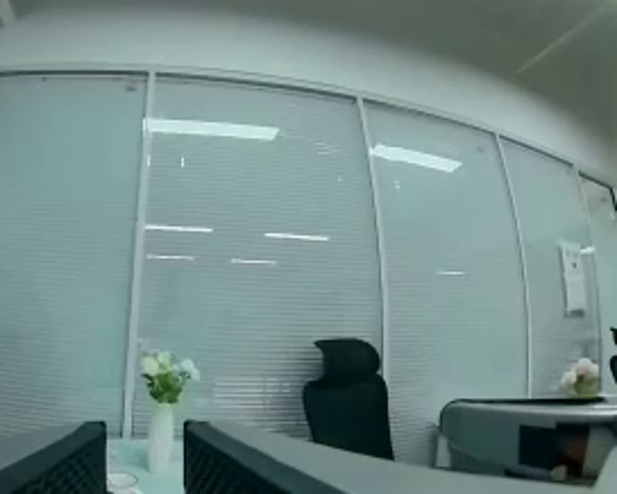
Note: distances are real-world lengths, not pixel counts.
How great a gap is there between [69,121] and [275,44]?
1185 millimetres

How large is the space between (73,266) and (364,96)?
1.720 metres

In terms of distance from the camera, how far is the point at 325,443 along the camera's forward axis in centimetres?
114.3

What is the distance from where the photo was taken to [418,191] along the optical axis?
1.911m

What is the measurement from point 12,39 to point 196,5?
3.405ft

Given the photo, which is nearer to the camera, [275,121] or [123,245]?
[123,245]

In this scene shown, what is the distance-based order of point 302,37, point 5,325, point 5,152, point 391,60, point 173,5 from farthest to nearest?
point 391,60
point 302,37
point 173,5
point 5,152
point 5,325

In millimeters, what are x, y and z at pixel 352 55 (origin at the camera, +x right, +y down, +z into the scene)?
(320, -1115, 1993)

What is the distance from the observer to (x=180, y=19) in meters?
1.578

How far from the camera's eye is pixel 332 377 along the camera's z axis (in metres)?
1.273

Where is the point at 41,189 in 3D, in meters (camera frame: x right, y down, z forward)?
(-1.065, -0.259, 1.100)

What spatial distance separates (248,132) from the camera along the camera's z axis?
156.7 centimetres

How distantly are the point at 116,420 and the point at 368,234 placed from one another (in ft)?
4.463

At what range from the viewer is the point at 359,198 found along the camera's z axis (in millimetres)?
1731

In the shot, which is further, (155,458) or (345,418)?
(345,418)

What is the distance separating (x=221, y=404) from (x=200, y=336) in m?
0.281

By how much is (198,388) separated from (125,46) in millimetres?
1665

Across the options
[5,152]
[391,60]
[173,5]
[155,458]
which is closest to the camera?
[155,458]

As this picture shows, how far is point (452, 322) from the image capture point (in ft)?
5.945

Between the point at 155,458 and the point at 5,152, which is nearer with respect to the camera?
the point at 155,458

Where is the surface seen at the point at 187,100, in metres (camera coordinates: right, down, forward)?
(-0.528, -0.705, 1.480)

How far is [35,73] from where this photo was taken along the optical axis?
117.6 centimetres

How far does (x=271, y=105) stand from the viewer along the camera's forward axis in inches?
65.44
